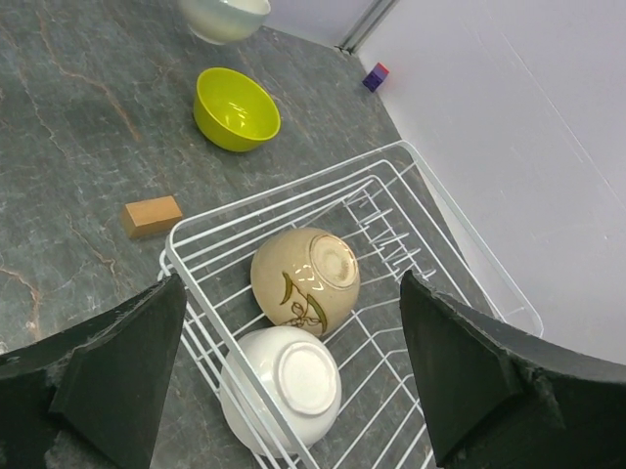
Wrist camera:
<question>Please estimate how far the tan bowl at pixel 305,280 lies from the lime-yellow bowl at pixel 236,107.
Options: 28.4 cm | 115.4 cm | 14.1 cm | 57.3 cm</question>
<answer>28.4 cm</answer>
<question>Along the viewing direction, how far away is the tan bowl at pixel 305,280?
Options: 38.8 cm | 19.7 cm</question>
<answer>38.8 cm</answer>
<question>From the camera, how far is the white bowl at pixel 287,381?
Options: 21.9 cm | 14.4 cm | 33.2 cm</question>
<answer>33.2 cm</answer>
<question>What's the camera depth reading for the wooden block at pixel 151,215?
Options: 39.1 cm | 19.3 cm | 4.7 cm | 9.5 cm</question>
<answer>39.1 cm</answer>
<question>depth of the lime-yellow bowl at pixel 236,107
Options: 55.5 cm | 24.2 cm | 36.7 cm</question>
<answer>55.5 cm</answer>
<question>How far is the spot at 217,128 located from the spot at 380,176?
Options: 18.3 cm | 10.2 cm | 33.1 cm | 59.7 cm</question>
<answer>33.1 cm</answer>
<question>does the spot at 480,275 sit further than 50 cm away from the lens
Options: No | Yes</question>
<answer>Yes</answer>
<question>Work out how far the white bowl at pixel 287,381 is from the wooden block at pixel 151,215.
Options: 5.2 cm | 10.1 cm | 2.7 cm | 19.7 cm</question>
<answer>19.7 cm</answer>
